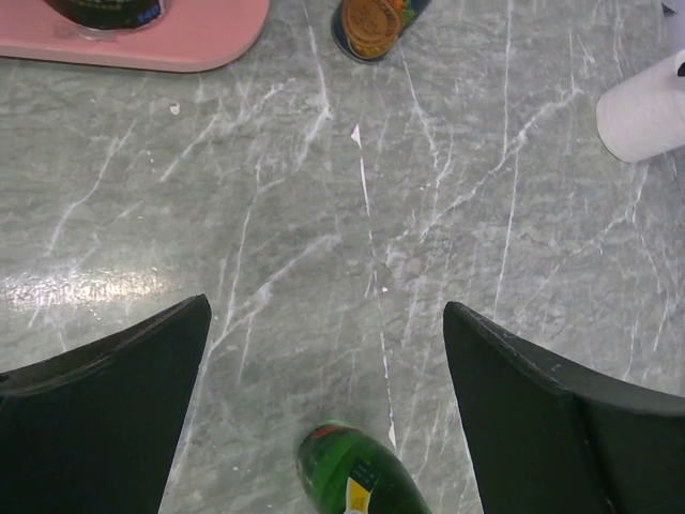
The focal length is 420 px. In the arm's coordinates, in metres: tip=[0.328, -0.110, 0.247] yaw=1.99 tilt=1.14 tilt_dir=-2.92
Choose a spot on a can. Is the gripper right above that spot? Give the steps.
Can: pixel (367, 27)
Going straight down, the gripper lands at: (230, 332)
Offset right in the image ≈ 0.100 m
Offset up in the image ≈ 0.291 m
Image right, in the arm's axes = (cos(yaw), sin(yaw)) = (cos(1.99), sin(1.99)) = (-0.407, 0.913)
Image up, in the arm's axes = (-sin(yaw), cos(yaw)) = (-0.913, -0.407)
Move = offset right * image right + offset up * image up = 0.100 * (-0.407, 0.913) + 0.291 * (-0.913, -0.407) = (-0.306, -0.027) m
New position = tip + move = (0.328, -0.110) + (-0.306, -0.027) = (0.022, -0.137) m
Length of the move = sqrt((-0.306)^2 + (-0.027)^2) = 0.307 m
Lined up (within 0.02 m)? 0.307 >= 0.02, so no
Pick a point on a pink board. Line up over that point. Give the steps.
Pink board: pixel (200, 34)
Going straight down, the gripper lands at: (230, 332)
Offset right in the image ≈ -0.049 m
Offset up in the image ≈ 0.253 m
Image right, in the arm's axes = (cos(yaw), sin(yaw)) = (cos(1.99), sin(1.99)) = (-0.407, 0.913)
Image up, in the arm's axes = (-sin(yaw), cos(yaw)) = (-0.913, -0.407)
Move = offset right * image right + offset up * image up = -0.049 * (-0.407, 0.913) + 0.253 * (-0.913, -0.407) = (-0.211, -0.148) m
New position = tip + move = (0.328, -0.110) + (-0.211, -0.148) = (0.117, -0.258) m
Length of the move = sqrt((-0.211)^2 + (-0.148)^2) = 0.258 m
Lined up already (within 0.02 m)? 0.258 >= 0.02, so no
